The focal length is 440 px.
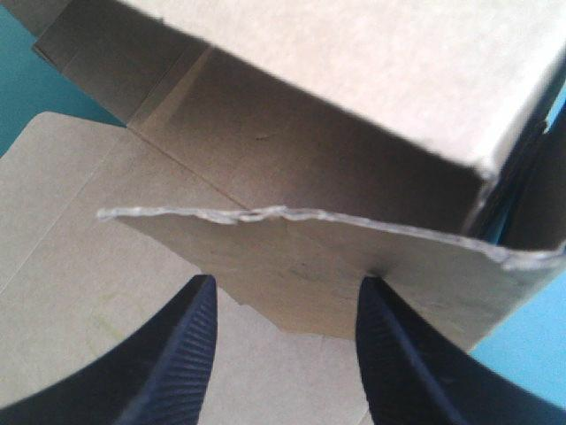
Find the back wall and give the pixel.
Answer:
(310, 80)

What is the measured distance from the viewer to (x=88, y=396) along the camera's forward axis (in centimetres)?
6.5

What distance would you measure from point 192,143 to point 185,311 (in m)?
0.251

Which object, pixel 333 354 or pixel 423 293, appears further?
pixel 333 354

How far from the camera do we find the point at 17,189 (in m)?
0.372

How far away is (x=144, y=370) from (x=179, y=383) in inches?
0.54

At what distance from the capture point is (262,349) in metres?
0.268

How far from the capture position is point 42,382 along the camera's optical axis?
0.307 metres

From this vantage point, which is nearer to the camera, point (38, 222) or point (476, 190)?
point (476, 190)

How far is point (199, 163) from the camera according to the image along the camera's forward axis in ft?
1.069

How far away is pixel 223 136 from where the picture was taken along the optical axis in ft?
1.075

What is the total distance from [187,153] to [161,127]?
36 mm

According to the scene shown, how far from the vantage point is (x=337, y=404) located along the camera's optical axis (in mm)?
247

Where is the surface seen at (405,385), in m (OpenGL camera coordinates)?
(0.023, -0.036, -0.081)

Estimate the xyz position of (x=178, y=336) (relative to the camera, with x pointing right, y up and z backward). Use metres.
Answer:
(-0.020, -0.028, -0.086)

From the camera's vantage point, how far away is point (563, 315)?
0.761 feet

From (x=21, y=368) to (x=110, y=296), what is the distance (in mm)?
83

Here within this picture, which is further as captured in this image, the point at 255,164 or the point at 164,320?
the point at 255,164
